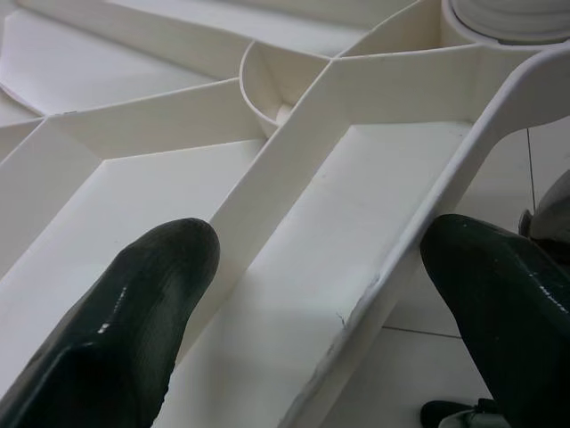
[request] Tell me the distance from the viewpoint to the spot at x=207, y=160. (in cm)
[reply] 16.2 cm
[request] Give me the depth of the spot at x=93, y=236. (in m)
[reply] 0.165 m
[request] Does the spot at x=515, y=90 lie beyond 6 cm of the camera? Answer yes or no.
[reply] Yes
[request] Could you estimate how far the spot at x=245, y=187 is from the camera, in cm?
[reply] 11.4 cm
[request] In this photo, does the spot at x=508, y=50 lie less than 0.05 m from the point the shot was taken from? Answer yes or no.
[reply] No
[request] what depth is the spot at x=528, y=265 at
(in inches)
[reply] 2.5 in
